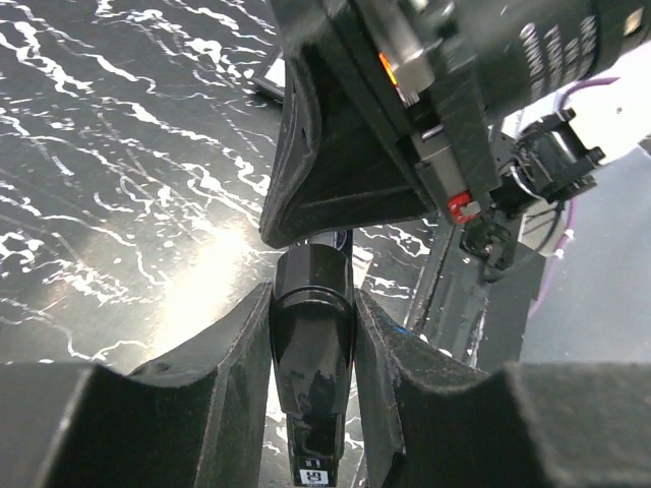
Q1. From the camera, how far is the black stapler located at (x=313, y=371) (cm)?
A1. 12.9cm

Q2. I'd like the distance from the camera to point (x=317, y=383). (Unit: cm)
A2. 13.1cm

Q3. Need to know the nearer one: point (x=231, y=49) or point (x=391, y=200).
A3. point (x=391, y=200)

